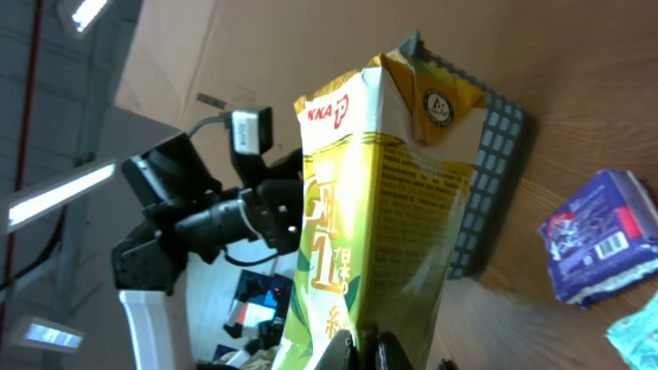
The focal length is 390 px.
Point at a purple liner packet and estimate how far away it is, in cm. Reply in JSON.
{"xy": [608, 238], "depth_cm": 40.9}
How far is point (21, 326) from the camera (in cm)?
246.9
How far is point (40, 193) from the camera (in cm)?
205.0
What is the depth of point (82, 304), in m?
3.040
